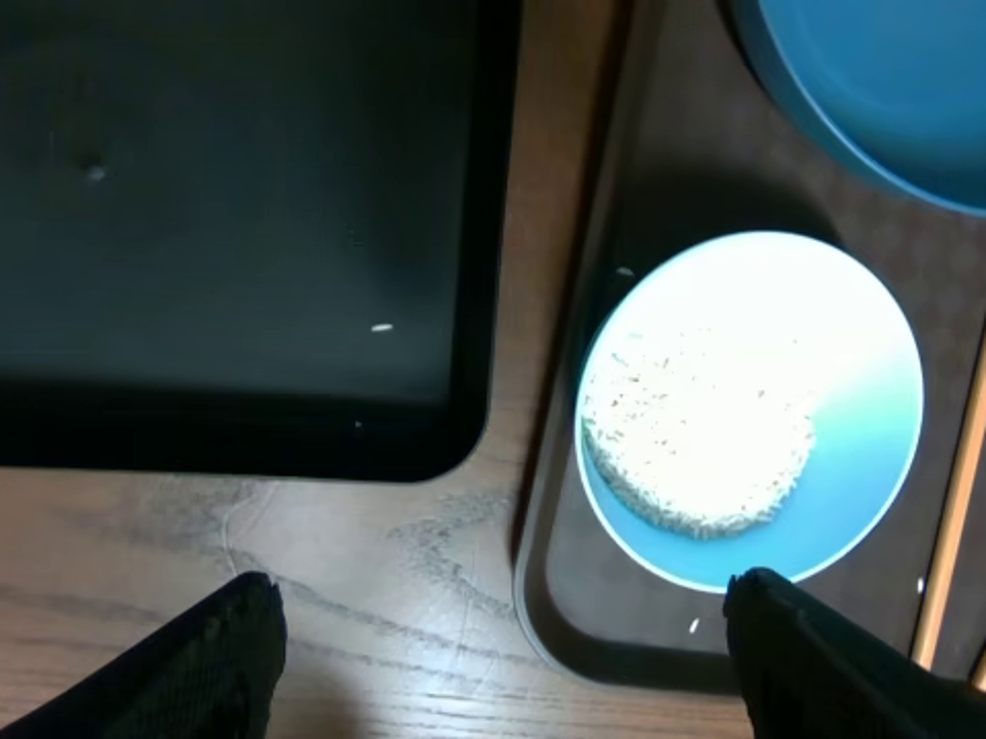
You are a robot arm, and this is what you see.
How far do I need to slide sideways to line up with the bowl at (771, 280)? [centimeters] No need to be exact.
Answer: Maybe 9 cm to the right.
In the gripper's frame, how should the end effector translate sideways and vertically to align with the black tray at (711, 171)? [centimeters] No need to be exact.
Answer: It's 8 cm to the right and 3 cm up.
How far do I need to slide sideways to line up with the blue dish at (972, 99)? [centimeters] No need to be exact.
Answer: Maybe 18 cm to the right.
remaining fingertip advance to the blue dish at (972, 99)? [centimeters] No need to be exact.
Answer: 21 cm forward.
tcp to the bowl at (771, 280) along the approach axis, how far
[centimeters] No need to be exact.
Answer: Around 15 cm forward.
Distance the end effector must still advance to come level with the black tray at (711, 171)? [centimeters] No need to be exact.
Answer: Approx. 19 cm.
